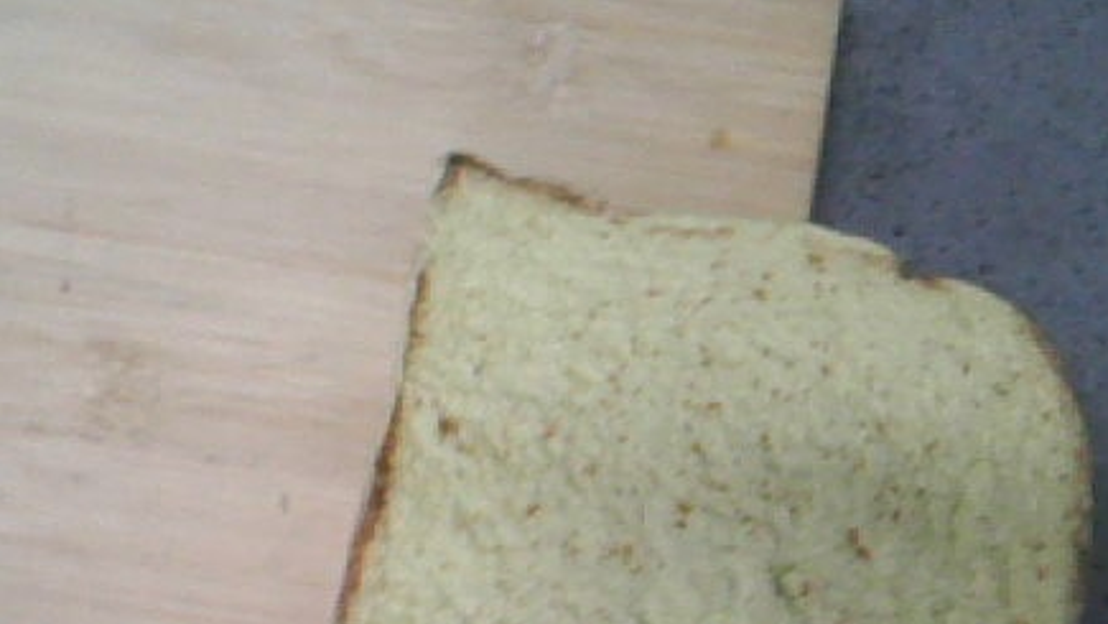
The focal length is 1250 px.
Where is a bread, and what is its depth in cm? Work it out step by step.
Position in the image: (727, 480)
Edges: (385, 433), (1080, 569)
Size in the image = √((1080 - 385)² + (569 - 433)²) = 708 px
Actual size ≈ 13.9 cm
Depth = focal length · actual size / size in the image = 1250 · 13.9 / 708 = 24.5 cm
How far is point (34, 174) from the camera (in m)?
0.28
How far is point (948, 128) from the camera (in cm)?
29.9
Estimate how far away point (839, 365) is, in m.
0.25
